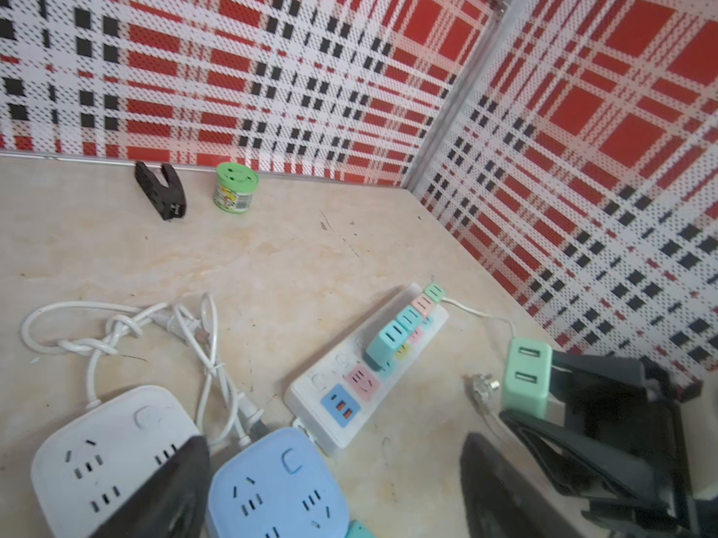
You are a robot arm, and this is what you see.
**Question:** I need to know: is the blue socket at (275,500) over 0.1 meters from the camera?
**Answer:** yes

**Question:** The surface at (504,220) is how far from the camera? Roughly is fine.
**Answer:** 82 centimeters

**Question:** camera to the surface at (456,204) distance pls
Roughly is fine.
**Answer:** 91 centimeters

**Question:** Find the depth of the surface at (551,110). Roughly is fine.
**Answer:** 73 centimeters

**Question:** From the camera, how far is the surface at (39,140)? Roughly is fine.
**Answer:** 47 centimeters

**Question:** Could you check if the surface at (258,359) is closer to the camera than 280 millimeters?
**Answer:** no

